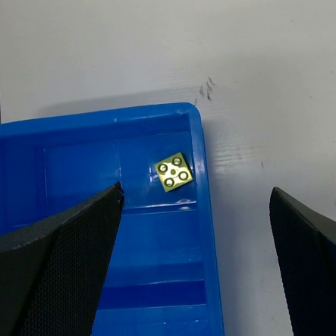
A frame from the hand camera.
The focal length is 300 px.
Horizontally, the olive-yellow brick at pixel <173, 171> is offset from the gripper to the left.
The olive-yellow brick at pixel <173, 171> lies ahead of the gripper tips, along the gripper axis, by 10.0cm.
